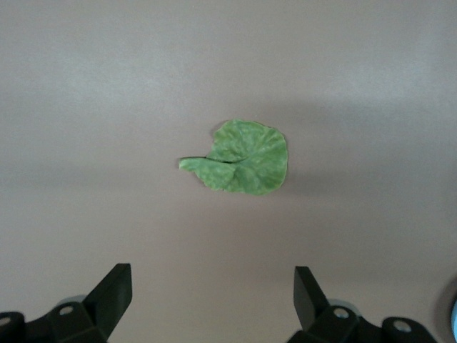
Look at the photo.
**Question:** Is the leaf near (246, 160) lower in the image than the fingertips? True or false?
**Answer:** false

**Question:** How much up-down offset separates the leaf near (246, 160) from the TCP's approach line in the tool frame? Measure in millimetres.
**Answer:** up by 62

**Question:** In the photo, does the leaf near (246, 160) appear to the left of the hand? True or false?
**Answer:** false

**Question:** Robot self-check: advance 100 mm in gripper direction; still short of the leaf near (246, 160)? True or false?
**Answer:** true

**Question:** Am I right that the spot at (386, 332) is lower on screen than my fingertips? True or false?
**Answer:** true

